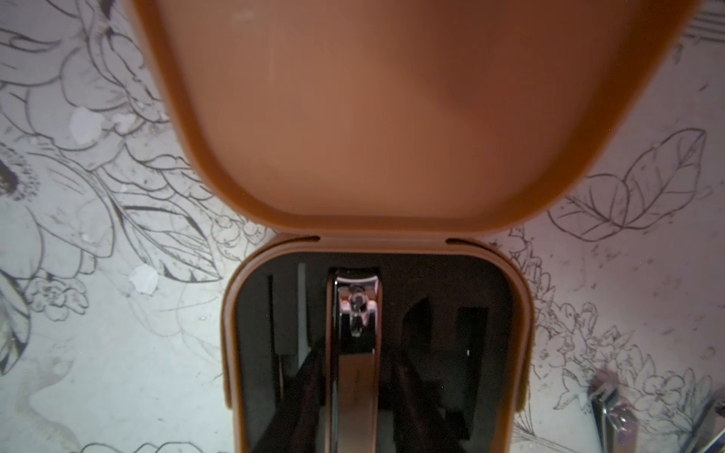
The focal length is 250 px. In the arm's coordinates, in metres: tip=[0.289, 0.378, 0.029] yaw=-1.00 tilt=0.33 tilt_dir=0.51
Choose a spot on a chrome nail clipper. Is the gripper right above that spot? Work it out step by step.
Chrome nail clipper: at (355, 313)
Going straight down, the gripper lands at: (358, 366)
Gap right in the picture: about -0.002 m
Gap up in the picture: about 0.024 m
Picture right, in the arm's axes = (cos(yaw), sin(yaw)) = (cos(-1.00), sin(-1.00)) = (0.540, -0.841)
Picture up, in the arm's axes = (-sin(yaw), cos(yaw)) = (0.841, 0.540)
Move = gap right * picture right + gap up * picture up = -0.002 * (0.540, -0.841) + 0.024 * (0.841, 0.540) = (0.019, 0.015) m
Goal = tip + move = (0.289, 0.378) + (0.019, 0.015) = (0.308, 0.393) m
Length of the move = sqrt(0.019^2 + 0.015^2) = 0.024 m
Lined up (within 0.02 m)? 0.024 >= 0.02, so no
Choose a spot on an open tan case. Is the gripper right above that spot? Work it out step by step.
Open tan case: at (231, 333)
Going straight down, the gripper lands at: (358, 366)
Gap right in the picture: about -0.043 m
Gap up in the picture: about 0.016 m
Picture right, in the arm's axes = (cos(yaw), sin(yaw)) = (cos(-1.00), sin(-1.00)) = (0.540, -0.841)
Picture up, in the arm's axes = (-sin(yaw), cos(yaw)) = (0.841, 0.540)
Move = gap right * picture right + gap up * picture up = -0.043 * (0.540, -0.841) + 0.016 * (0.841, 0.540) = (-0.010, 0.045) m
Goal = tip + move = (0.289, 0.378) + (-0.010, 0.045) = (0.279, 0.423) m
Length of the move = sqrt((-0.010)^2 + 0.045^2) = 0.046 m
Lined up (within 0.02 m)? 0.046 >= 0.02, so no
